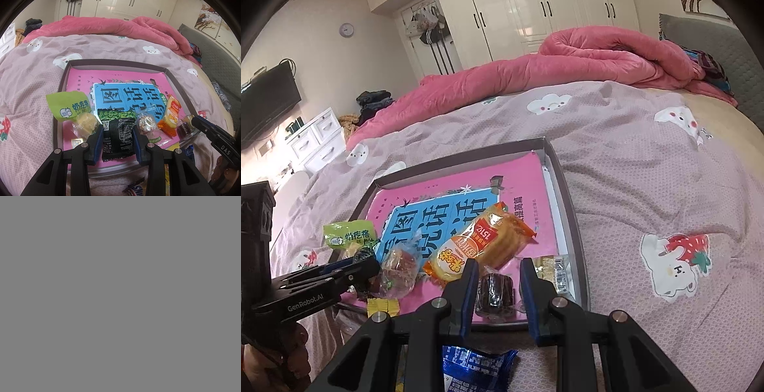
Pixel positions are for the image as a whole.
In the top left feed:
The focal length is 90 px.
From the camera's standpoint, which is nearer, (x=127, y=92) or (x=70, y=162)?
(x=70, y=162)

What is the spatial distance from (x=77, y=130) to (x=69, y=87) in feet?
0.332

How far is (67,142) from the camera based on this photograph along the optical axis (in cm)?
11.3

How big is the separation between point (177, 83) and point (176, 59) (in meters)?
0.314

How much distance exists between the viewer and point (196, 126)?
12.5 cm

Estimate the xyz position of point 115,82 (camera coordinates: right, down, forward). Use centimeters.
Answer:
(-0.8, -4.7, 20.9)

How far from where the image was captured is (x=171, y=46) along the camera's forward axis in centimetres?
62.7

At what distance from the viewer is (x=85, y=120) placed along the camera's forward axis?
0.108 metres

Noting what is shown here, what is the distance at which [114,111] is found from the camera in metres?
0.122

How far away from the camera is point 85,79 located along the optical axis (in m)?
0.193

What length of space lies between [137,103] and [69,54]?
251 mm

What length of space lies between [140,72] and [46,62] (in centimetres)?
28.3

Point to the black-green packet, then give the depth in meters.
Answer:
[118, 134], 0.105 meters

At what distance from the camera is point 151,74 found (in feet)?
0.869

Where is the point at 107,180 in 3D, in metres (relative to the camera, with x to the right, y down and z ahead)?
(-0.015, 0.103, 0.092)

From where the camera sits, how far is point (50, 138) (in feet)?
0.352

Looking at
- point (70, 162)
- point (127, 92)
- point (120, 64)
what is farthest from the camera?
point (120, 64)

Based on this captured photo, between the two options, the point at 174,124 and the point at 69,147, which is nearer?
the point at 69,147
